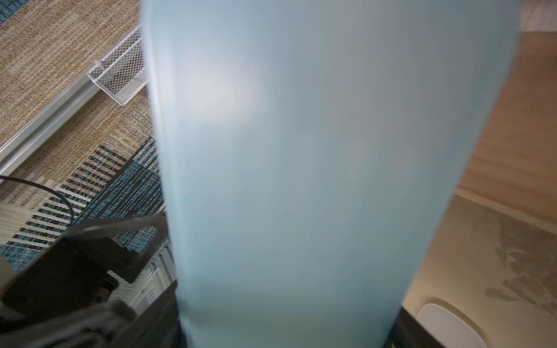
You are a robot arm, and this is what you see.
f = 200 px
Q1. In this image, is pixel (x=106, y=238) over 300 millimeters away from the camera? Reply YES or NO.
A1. NO.

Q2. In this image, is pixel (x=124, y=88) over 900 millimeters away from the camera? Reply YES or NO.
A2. NO.

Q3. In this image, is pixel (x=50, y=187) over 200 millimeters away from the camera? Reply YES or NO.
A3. YES.

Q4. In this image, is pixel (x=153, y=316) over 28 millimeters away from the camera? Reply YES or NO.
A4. YES.

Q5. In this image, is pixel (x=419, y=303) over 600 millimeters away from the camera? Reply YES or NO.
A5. NO.

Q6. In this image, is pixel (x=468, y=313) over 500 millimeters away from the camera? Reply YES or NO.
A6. NO.

